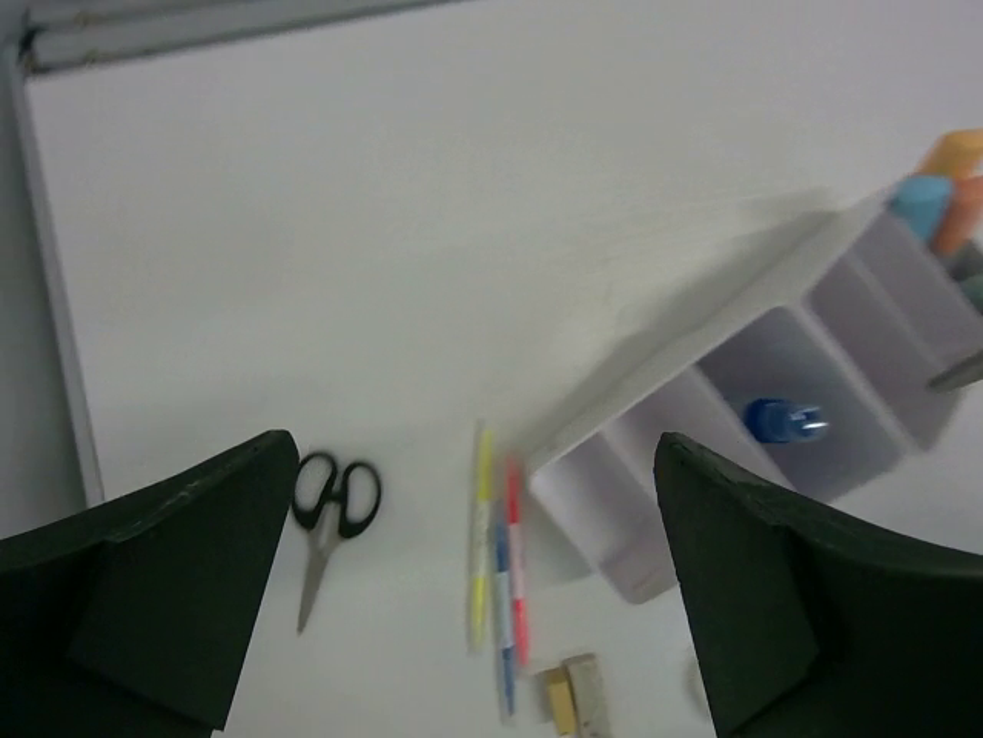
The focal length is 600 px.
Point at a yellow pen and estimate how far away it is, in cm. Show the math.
Location: (486, 442)
Edges: (475, 651), (486, 430)
Size in pixels = √((486 - 475)² + (651 - 430)²) = 221 px
True size ≈ 14.4 cm
Depth = focal length · true size / size in pixels = 600 · 14.4 / 221 = 39.1 cm
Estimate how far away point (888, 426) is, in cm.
26.9
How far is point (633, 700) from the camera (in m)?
0.39
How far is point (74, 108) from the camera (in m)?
0.39
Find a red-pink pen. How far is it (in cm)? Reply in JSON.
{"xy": [513, 469], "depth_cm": 39.4}
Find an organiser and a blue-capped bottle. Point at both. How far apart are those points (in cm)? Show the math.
Organiser: at (854, 315), depth ≈ 31.0 cm
Blue-capped bottle: at (773, 418), depth ≈ 28.6 cm
Offset in the image plane ≈ 7.5 cm
Depth offset = 31.0 - 28.6 = 2.4 cm
Total distance = √(offset in the image plane² + depth offset²) = √(7.5² + 2.4²) = 7.9 cm
